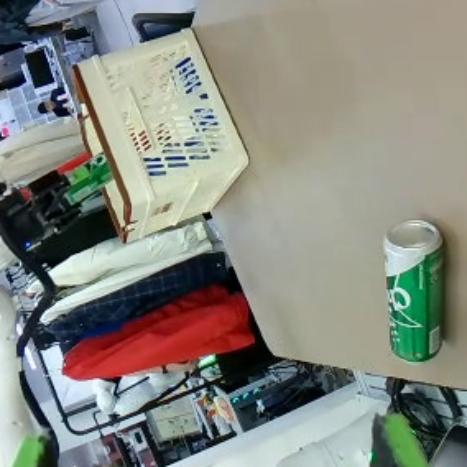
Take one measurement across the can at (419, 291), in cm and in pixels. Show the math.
Physical size: about 5.1 cm
Opposite edges: (387, 291), (443, 291)
Apparent size = 443 - 387 = 56 px
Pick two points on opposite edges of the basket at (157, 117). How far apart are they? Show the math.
Physical size: about 21.4 cm
Opposite edges: (98, 154), (226, 108)
Apparent size = sqrt((226 - 98)^2 + (154 - 108)^2) = 136 px
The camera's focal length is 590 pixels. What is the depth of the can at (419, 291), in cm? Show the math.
Distance = focal length * physical size / apparent size = 590 * 5.1 / 56 = 53.7 cm
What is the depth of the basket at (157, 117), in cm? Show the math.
Distance = focal length * physical size / apparent size = 590 * 21.4 / 136 = 92.8 cm
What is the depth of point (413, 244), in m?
0.518
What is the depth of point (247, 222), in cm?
105.7
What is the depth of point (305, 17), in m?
0.571
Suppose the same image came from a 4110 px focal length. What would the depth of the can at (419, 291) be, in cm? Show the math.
Distance = focal length * physical size / apparent size = 4110 * 5.1 / 56 = 374.3 cm
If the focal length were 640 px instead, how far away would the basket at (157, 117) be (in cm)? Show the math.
Distance = focal length * physical size / apparent size = 640 * 21.4 / 136 = 100.7 cm
